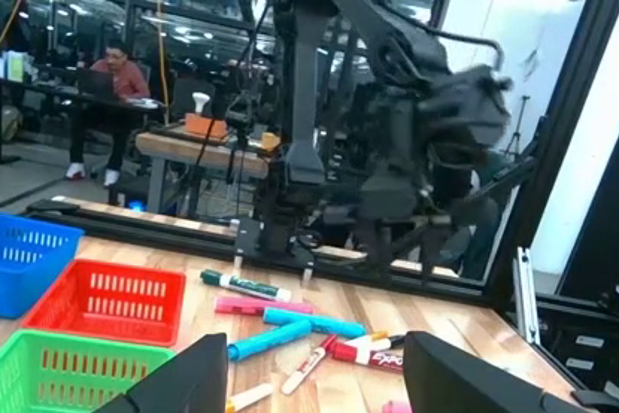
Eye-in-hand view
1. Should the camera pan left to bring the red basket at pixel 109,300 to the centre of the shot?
yes
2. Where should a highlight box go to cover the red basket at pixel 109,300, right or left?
left
